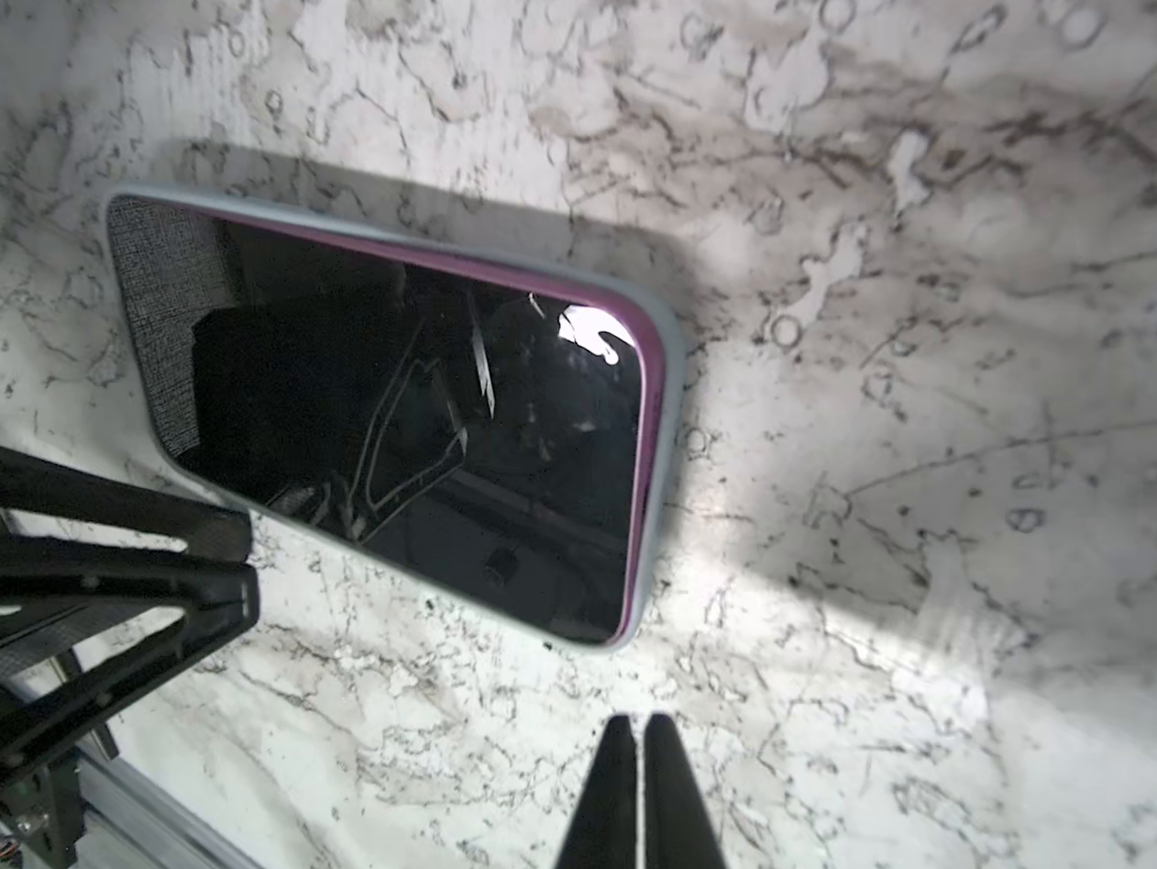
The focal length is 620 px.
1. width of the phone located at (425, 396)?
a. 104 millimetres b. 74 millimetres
b.
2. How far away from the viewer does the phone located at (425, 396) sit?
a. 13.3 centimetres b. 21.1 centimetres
a.
